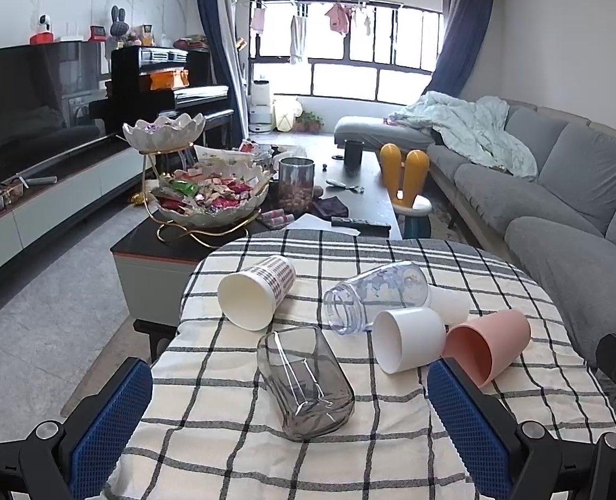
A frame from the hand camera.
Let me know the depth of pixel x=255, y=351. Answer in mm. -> That's 363mm.
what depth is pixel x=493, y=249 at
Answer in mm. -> It's roughly 1305mm from the lens.
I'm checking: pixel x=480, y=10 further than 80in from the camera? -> yes
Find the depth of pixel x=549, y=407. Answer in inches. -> It's about 11.2in away.
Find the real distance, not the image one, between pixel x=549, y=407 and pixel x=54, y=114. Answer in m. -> Straight line: 2.406m.
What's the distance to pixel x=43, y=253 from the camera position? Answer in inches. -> About 55.7in from the camera.
